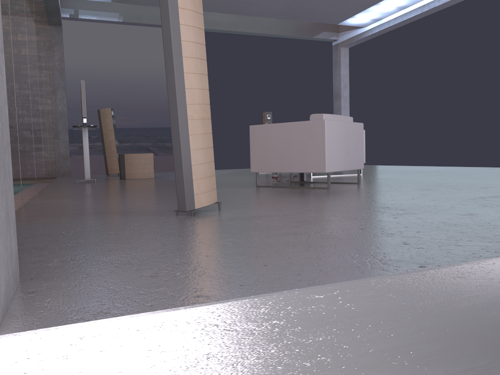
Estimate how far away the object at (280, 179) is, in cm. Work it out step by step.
Endpoints: (272, 180), (289, 179)
True span ≈ 23.0 cm
Apparent span = √((289 − 272)² + (180 − 179)²) = 17 px
Focal length ≈ 430 px
Distance from the camera = focal length × true span ÷ apparent span = 430 × 23.0 ÷ 17 = 581.8 cm
